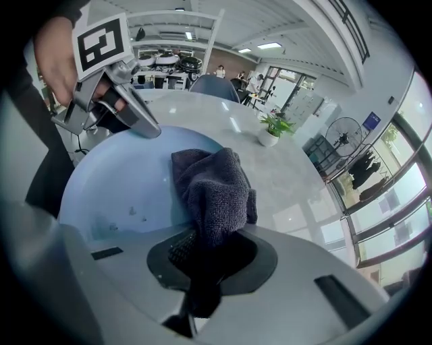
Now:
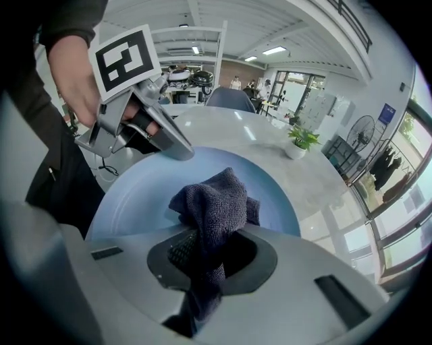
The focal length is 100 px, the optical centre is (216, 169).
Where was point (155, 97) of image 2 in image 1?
[127, 77]
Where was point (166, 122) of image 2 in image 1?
[133, 100]
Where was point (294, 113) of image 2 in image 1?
[281, 109]
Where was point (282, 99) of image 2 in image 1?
[270, 94]
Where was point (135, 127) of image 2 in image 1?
[105, 103]
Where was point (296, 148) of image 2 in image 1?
[269, 135]
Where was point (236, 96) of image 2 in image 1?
[222, 85]
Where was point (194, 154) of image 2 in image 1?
[160, 132]
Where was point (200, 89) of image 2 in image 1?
[186, 76]
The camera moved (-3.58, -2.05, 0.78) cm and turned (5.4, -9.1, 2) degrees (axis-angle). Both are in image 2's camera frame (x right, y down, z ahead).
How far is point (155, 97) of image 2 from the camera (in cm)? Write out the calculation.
Match in image 1: (127, 77)
Lens distortion: too large to triangulate
Estimated depth ≈ 11.2 cm
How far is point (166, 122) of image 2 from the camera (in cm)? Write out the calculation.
Match in image 1: (133, 100)
Lens distortion: too large to triangulate
Estimated depth ≈ 11.9 cm
